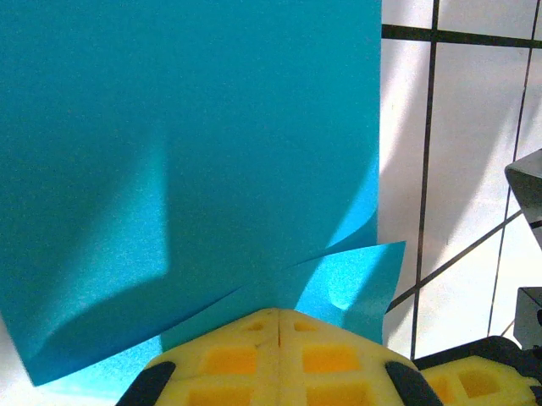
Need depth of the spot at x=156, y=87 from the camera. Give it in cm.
6.2cm
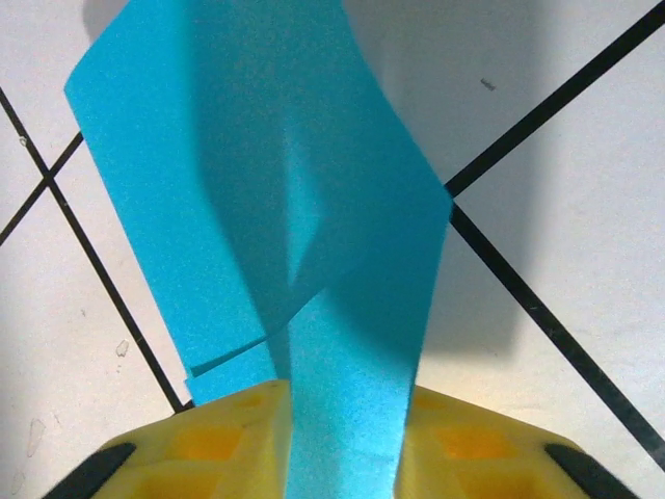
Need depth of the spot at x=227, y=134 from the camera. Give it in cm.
11.1cm
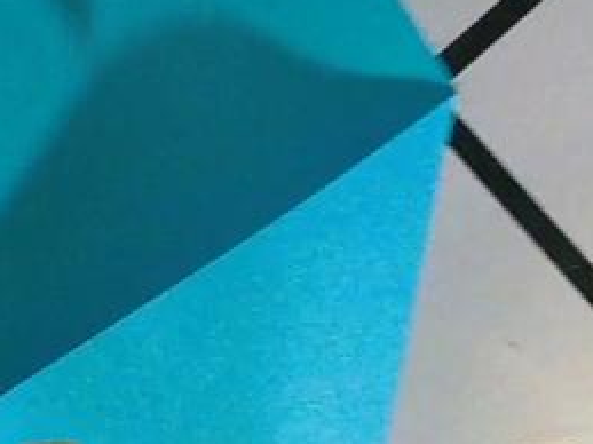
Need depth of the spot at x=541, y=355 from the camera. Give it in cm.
12.5cm
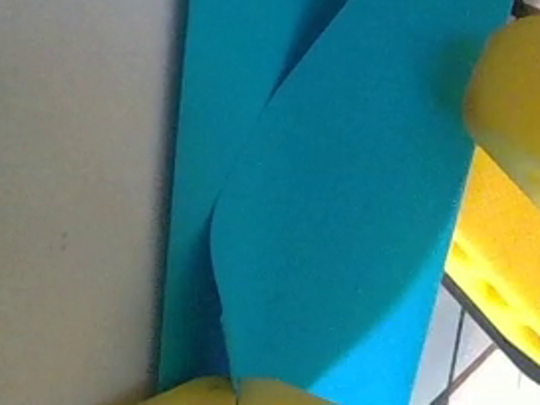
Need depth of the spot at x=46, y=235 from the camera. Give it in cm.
7.2cm
